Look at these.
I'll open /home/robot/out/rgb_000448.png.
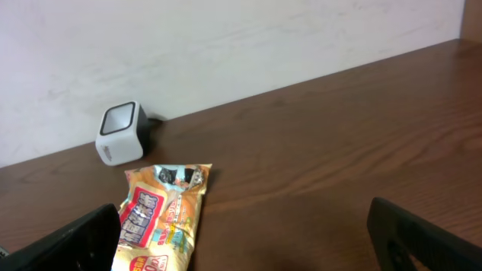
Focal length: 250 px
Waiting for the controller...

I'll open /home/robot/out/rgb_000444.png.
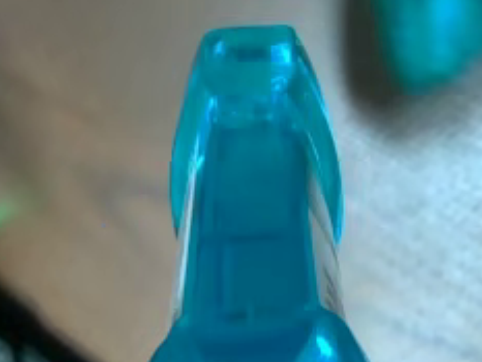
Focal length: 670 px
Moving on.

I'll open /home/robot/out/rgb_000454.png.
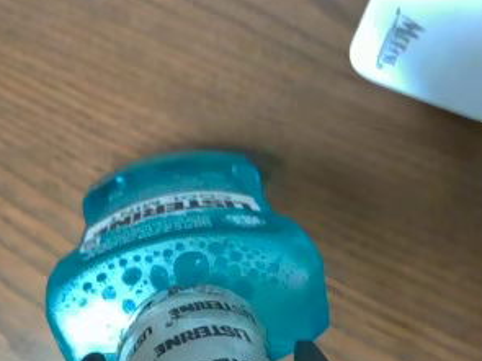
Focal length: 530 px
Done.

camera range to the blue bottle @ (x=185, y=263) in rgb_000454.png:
11.5 centimeters
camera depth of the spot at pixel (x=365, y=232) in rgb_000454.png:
25.7 centimeters
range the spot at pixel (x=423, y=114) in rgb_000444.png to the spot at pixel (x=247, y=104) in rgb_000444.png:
7.6 centimeters
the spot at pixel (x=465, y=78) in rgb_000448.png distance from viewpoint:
42.2 centimeters
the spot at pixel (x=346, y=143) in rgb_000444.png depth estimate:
21.7 centimeters
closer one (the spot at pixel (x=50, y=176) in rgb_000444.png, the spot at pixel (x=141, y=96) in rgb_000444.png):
The spot at pixel (x=141, y=96) in rgb_000444.png
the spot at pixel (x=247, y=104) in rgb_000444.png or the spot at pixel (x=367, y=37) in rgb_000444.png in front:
The spot at pixel (x=247, y=104) in rgb_000444.png
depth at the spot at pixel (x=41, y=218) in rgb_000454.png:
25.2 centimeters
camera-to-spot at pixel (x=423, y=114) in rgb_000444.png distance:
19.5 centimeters
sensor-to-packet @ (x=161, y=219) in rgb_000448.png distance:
29.6 centimeters
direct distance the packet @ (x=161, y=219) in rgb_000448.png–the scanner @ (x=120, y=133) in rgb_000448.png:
24.1 centimeters
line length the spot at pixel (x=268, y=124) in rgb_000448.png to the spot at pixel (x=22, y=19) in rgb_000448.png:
53.6 centimeters
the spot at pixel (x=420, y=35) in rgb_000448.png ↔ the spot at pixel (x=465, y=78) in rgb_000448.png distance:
18.9 centimeters
